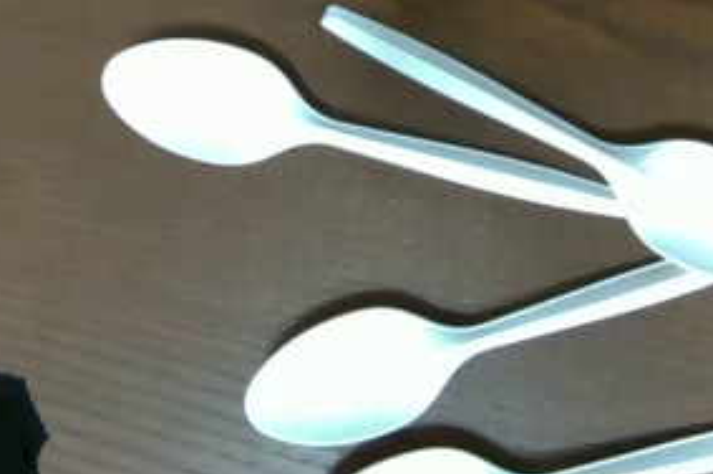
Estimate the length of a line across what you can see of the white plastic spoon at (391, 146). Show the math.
Physical size ≈ 16.7 cm
Edges: (105, 75), (616, 203)
Apparent size = √((616 − 105)² + (203 − 75)²) = 527 px
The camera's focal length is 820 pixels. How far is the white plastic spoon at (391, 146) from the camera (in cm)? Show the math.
Distance = focal length × physical size ÷ apparent size = 820 × 16.7 ÷ 527 = 26.0 cm
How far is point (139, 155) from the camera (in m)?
0.27
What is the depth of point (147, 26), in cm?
27.1
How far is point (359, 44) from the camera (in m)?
0.27
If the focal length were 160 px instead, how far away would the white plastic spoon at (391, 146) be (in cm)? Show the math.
Distance = focal length × physical size ÷ apparent size = 160 × 16.7 ÷ 527 = 5.1 cm
